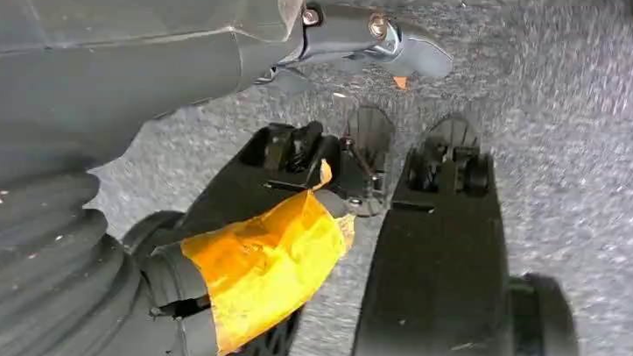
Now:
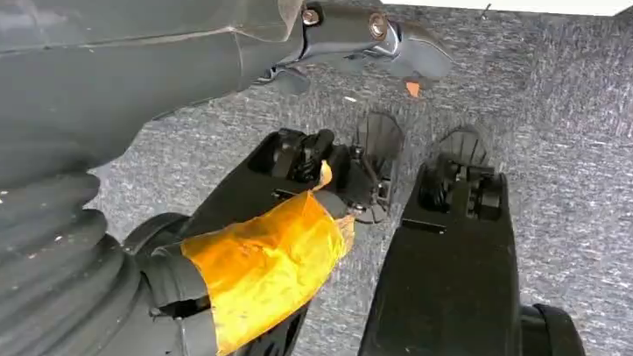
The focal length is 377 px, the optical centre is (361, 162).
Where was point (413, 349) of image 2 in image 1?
[407, 320]
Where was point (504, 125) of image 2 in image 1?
[492, 110]
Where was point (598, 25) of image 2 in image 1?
[577, 6]
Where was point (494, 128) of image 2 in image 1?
[482, 114]
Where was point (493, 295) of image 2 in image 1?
[482, 266]
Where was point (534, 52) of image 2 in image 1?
[516, 36]
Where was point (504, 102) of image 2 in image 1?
[491, 87]
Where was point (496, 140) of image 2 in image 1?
[486, 126]
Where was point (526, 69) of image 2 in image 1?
[510, 54]
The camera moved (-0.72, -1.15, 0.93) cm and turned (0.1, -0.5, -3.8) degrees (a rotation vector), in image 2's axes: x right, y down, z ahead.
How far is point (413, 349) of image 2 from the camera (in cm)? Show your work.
Match in image 1: (407, 320)
Lens distortion: small
Corrected for the turn = (407, 320) rotated by (-0.1, 0.5, 3.8) degrees = (400, 324)
Disparity in y = 324 - 349 = -25 px
Pixels from centre = 324 - 162 = 162 px
Depth = (focal length × move down - pixels from centre × move ahead) / disparity = (377 × (-1.15) - 162 × 0.93) / (-25) = (-433.55 - 150.66) / (-25) = -584.21 / (-25) = 23.4 cm
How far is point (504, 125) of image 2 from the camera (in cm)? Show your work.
Match in image 1: (492, 110)
Lens distortion: small
Corrected for the turn = (492, 110) rotated by (-0.1, 0.5, 3.8) degrees = (499, 119)
Disparity in y = 119 - 125 = -6 px, too small to triangulate
Depth ≈ 73.2 cm
